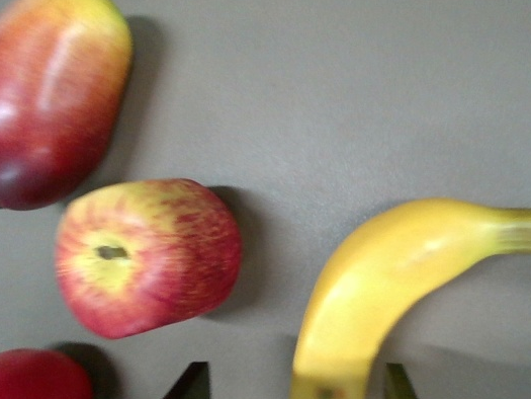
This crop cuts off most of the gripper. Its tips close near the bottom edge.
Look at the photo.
How far left or right of the fingertips is the red-and-yellow streaked apple at (x=148, y=255) in millimeters? Count left as positive.
Answer: 55
pointing at the banana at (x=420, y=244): required horizontal and vertical move
Measure in millimeters. Use signs: + is left and up.
Answer: (-47, 64)
